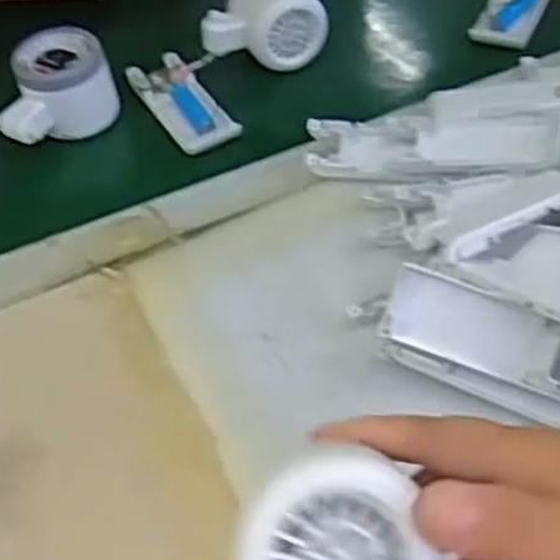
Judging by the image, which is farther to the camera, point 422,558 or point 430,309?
point 430,309

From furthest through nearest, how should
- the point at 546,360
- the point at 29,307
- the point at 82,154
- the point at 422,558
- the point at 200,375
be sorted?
the point at 82,154 → the point at 29,307 → the point at 200,375 → the point at 546,360 → the point at 422,558

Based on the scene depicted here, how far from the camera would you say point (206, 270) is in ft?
1.659

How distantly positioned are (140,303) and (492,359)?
7.82 inches

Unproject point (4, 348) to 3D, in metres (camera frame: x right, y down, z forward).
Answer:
(-0.153, 0.038, 0.490)

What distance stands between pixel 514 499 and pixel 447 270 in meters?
0.232

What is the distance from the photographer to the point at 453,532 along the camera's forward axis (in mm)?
223

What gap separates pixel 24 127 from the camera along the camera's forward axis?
0.592 m

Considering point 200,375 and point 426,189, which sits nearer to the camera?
point 200,375

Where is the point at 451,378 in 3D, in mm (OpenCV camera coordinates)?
(87, 50, 433)

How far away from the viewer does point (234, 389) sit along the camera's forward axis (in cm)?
45.3

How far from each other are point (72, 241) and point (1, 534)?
7.84 inches

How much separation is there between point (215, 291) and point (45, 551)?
168 mm

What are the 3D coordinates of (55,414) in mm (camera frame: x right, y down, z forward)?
(-116, 70, 453)

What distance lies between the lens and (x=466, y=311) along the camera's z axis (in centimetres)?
42.6

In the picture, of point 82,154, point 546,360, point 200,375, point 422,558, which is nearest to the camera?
point 422,558

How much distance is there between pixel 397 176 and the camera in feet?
1.714

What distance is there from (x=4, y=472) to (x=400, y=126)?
307 millimetres

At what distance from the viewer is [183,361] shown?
0.467 meters

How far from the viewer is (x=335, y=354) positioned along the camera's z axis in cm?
46.0

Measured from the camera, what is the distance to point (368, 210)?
515 millimetres

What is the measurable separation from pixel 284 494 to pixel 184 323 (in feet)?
0.842

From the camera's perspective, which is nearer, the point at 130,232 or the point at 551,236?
the point at 551,236
